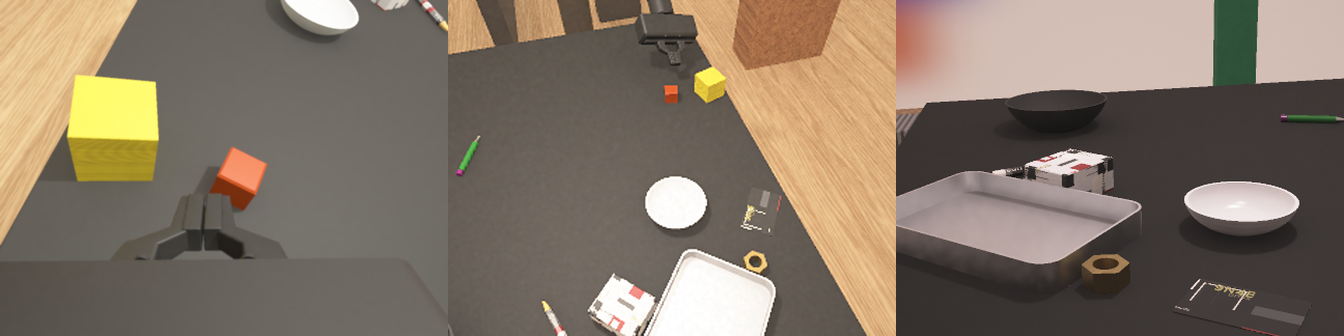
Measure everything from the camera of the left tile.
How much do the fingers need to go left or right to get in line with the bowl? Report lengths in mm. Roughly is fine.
right 138 mm
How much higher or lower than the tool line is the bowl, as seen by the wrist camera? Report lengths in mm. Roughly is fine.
up 79 mm
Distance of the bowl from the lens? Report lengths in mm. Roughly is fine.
about 408 mm
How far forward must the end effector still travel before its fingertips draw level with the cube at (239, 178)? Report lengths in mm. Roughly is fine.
about 45 mm
